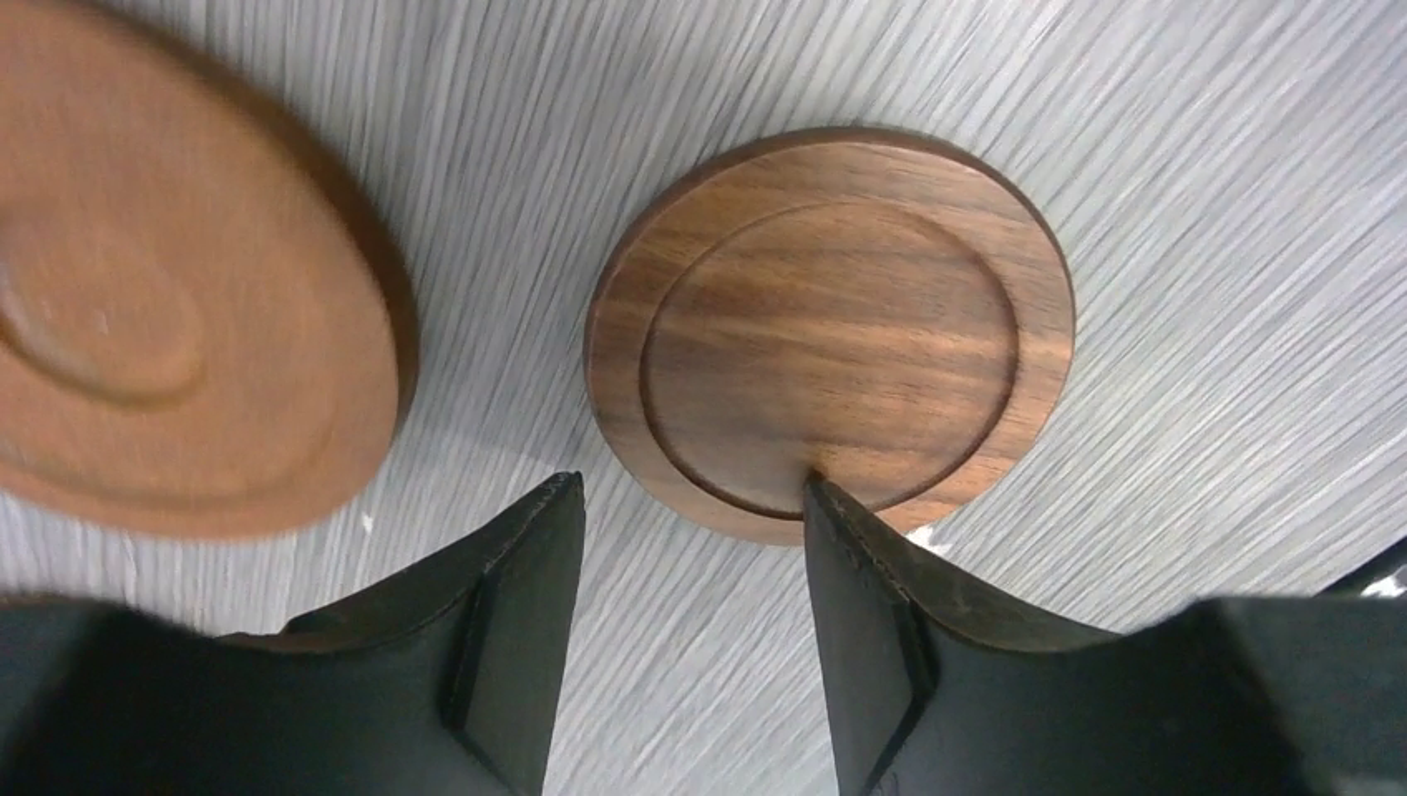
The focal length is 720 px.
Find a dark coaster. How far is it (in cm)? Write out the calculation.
Location: (830, 314)
Endpoints: (584, 363), (1072, 304)
Apparent size = √((1072 - 584)² + (363 - 304)²) = 492 px
True size ≈ 8.4 cm
Distance from the camera = focal length · true size / apparent size = 720 · 8.4 / 492 = 12.3 cm
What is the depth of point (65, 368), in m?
0.135
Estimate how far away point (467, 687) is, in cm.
7.6
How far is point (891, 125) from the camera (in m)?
0.113
